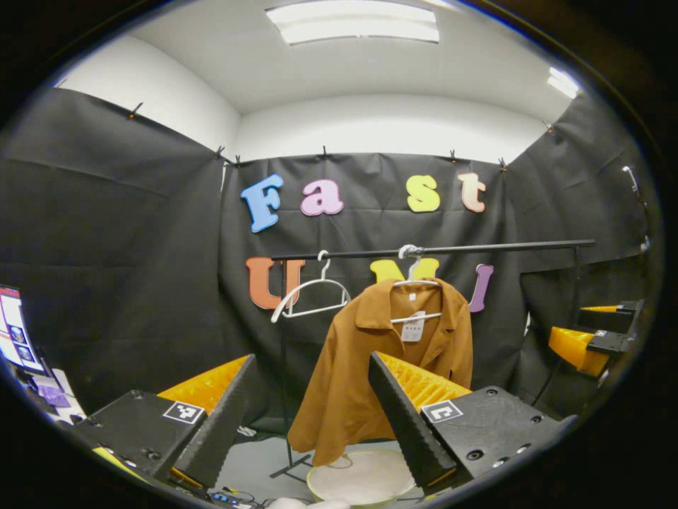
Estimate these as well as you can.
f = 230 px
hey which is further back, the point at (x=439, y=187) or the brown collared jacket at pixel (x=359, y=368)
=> the point at (x=439, y=187)
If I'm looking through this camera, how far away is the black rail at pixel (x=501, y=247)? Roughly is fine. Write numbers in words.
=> fourteen inches
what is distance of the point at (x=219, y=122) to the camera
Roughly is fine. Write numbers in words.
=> fifty-seven inches
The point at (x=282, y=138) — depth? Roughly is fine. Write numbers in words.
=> sixty-three inches
